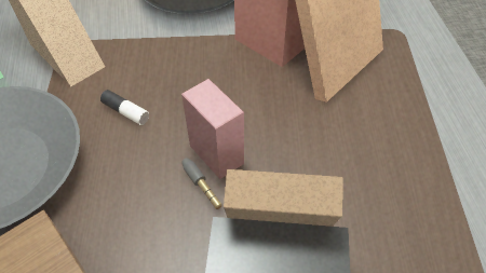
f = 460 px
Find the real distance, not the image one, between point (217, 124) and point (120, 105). 5.2in
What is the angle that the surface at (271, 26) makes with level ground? 90°
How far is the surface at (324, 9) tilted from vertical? 20°
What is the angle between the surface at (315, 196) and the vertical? 73°
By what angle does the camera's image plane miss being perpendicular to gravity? 38°
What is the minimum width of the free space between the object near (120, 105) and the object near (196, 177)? 2.4in
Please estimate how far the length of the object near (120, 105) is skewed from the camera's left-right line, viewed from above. 34°
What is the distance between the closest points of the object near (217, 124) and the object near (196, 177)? 0.4in
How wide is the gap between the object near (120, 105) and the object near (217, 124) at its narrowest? 2.0in
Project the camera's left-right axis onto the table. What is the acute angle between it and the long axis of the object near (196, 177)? 56°
